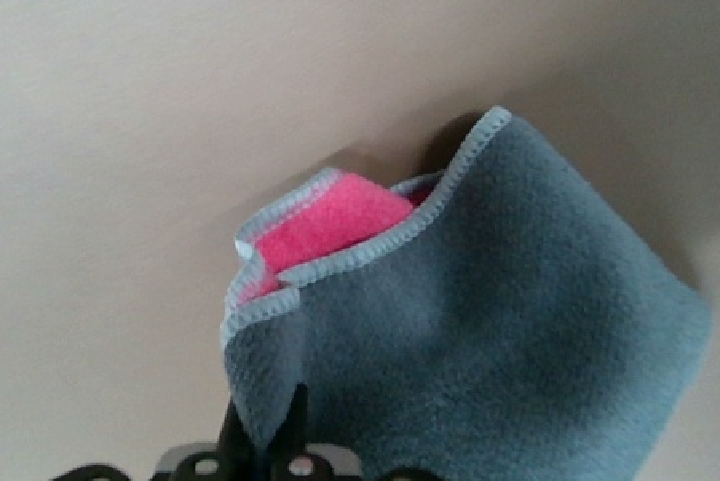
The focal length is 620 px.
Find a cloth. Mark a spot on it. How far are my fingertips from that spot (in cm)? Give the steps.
Where the fingertips would meet: pixel (273, 421), depth ≈ 16.4 cm
Cloth: pixel (503, 344), depth ≈ 16.5 cm
Ahead = object depth - fingertip depth = 16.5 - 16.4 = 0.1 cm
Right of the fingertips ≈ 6.2 cm
Down from the fingertips ≈ -2.0 cm
Straight-line distance = √(ahead² + right² + down²) = √(0.1² + 6.2² + (-2.0)²) = 6.5 cm
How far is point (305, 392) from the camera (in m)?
0.153
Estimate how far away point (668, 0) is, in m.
0.156
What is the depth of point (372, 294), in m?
0.160
